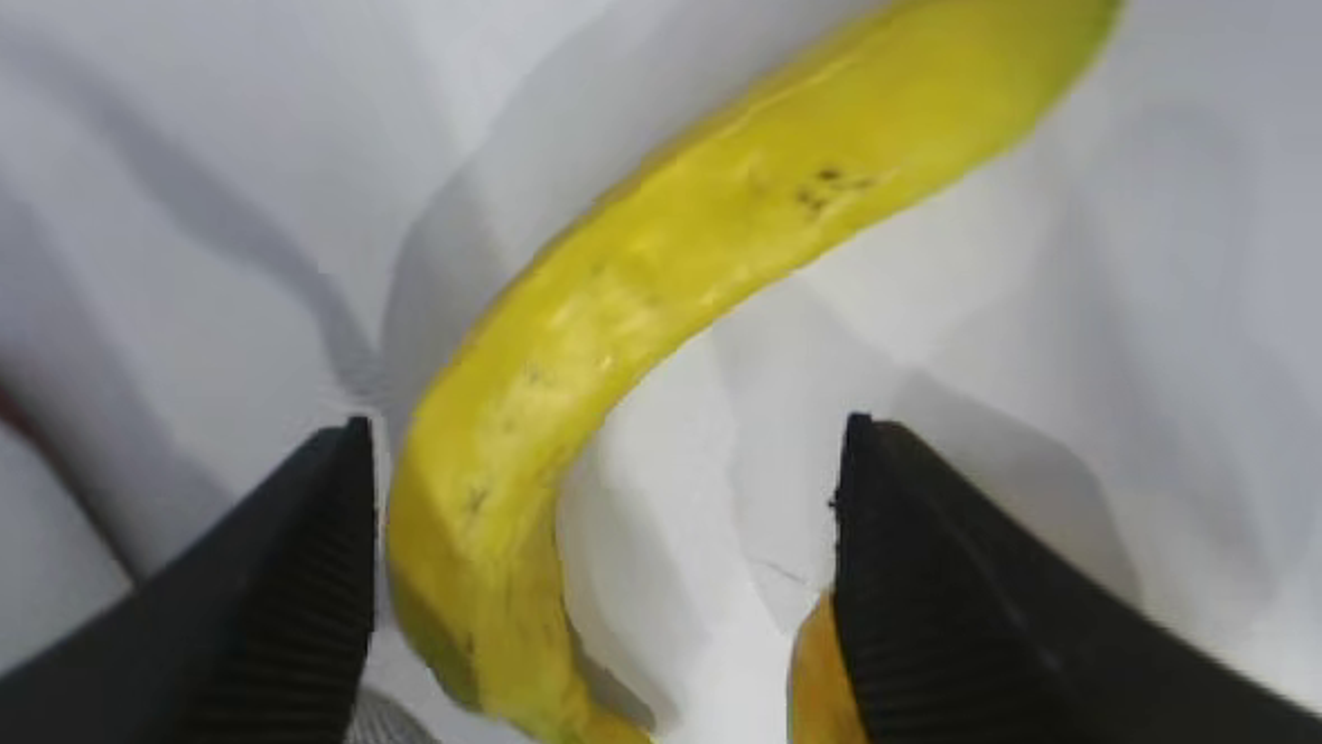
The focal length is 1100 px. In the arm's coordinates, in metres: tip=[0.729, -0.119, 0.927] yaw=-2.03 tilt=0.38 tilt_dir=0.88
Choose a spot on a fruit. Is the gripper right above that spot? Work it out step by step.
Fruit: pixel (821, 733)
Spot straight below the gripper: (750, 277)
Error right in the image ≈ 0.020 m
Error up in the image ≈ -0.075 m
Image right, in the arm's axes = (cos(yaw), sin(yaw)) = (cos(-2.03), sin(-2.03)) = (-0.443, -0.896)
Image up, in the arm's axes = (-sin(yaw), cos(yaw)) = (0.896, -0.443)
Move = error right × image right + error up × image up = 0.020 × (-0.443, -0.896) + (-0.075) × (0.896, -0.443) = (-0.076, 0.015) m
Target = tip + move = (0.729, -0.119) + (-0.076, 0.015) = (0.653, -0.104) m
Distance to move = √((-0.076)² + 0.015²) = 0.077 m
Lined up (within 0.02 m)? 0.077 ≥ 0.02, so no
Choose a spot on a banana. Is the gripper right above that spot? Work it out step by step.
Banana: pixel (720, 245)
Spot straight below the gripper: (750, 277)
Error right in the image ≈ -0.005 m
Error up in the image ≈ 0.005 m
Image right, in the arm's axes = (cos(yaw), sin(yaw)) = (cos(-2.03), sin(-2.03)) = (-0.443, -0.896)
Image up, in the arm's axes = (-sin(yaw), cos(yaw)) = (0.896, -0.443)
Move = error right × image right + error up × image up = -0.005 × (-0.443, -0.896) + 0.005 × (0.896, -0.443) = (0.007, 0.002) m
Target = tip + move = (0.729, -0.119) + (0.007, 0.002) = (0.736, -0.117) m
Distance to move = √(0.007² + 0.002²) = 0.007 m
Lined up (within 0.02 m)? 0.007 < 0.02, so yes
